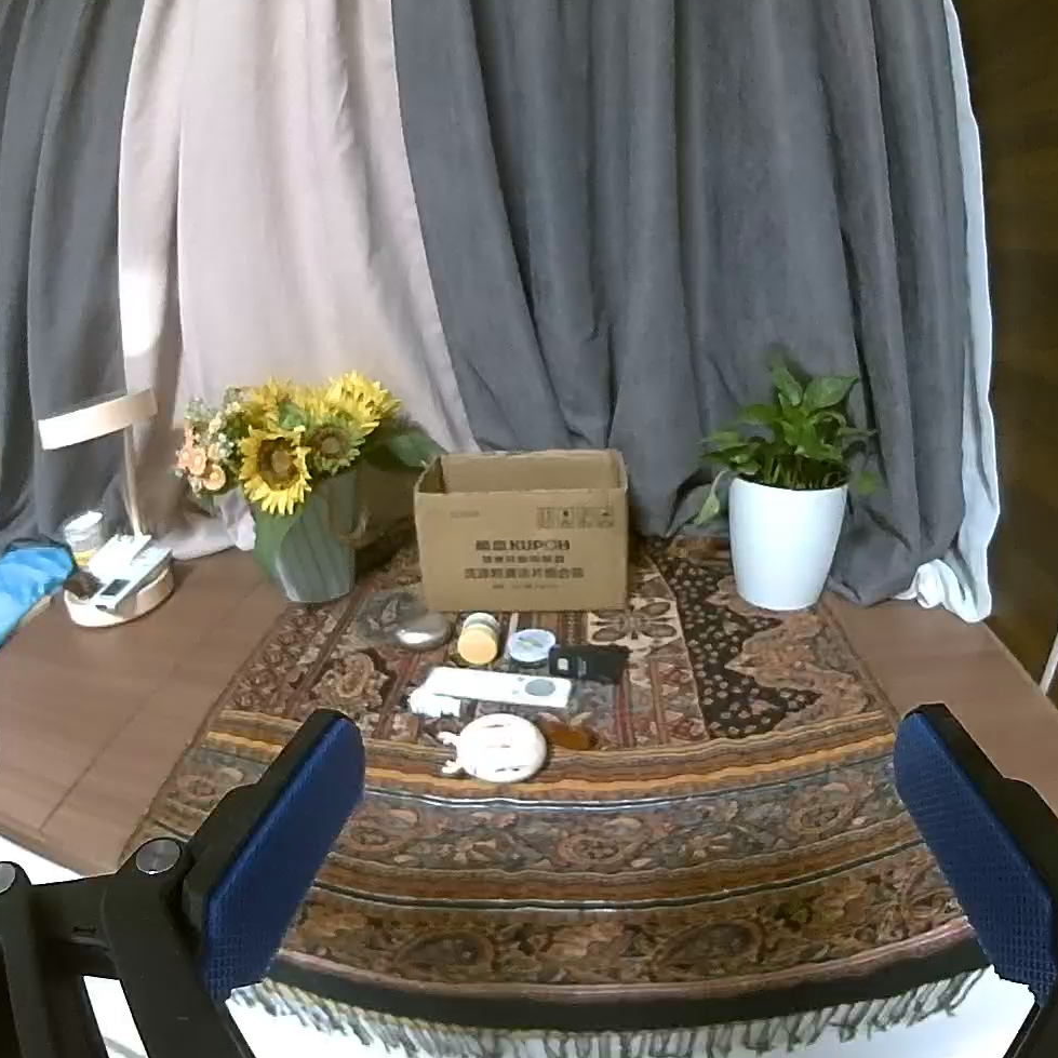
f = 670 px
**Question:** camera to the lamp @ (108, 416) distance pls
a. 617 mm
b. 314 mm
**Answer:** a. 617 mm

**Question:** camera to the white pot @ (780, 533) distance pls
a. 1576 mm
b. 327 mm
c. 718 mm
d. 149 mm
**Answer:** c. 718 mm

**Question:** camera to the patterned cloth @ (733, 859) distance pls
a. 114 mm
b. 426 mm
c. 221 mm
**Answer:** b. 426 mm

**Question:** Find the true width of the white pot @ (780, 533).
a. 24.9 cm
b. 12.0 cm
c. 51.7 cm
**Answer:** b. 12.0 cm

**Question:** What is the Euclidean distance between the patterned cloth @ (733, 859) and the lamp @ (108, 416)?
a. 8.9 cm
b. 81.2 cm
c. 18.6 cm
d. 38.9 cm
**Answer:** b. 81.2 cm

